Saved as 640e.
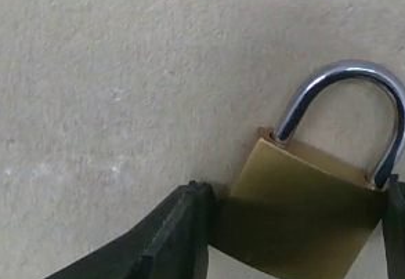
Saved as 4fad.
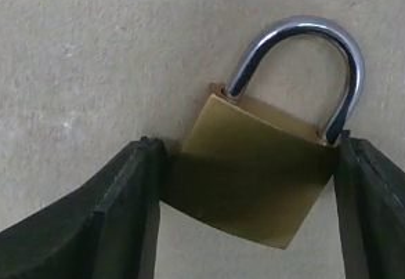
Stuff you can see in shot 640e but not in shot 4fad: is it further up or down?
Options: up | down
up
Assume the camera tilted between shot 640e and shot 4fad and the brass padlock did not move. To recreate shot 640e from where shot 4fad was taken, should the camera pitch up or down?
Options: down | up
up
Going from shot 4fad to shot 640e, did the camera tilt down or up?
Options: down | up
up
